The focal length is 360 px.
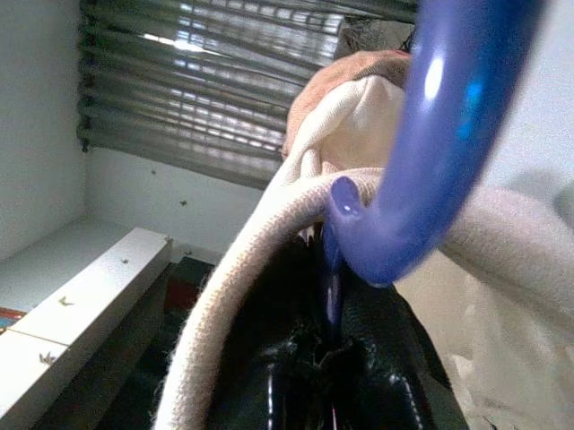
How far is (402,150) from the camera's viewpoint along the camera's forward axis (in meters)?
0.059

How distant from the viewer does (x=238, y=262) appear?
0.064 m

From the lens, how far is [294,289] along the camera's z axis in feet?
0.220

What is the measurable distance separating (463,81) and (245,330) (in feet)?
0.167

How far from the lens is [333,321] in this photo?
0.212ft

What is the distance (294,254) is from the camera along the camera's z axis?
7.3 cm

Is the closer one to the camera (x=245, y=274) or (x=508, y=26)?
(x=508, y=26)

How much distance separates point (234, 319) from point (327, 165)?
0.062 metres

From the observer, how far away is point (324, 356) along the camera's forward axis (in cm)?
6.2

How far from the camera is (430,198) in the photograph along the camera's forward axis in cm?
5.5

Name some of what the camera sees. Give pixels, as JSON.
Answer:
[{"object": "blue hanger", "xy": [421, 152]}]

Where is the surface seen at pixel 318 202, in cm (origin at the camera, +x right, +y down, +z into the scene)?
(0.6, -0.1, 6.6)

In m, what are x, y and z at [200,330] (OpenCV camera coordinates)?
(-0.014, 0.020, 0.060)

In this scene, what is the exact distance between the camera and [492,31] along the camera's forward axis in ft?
0.140

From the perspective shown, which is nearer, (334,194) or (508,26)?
(508,26)

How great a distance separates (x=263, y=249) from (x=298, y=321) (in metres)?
0.014
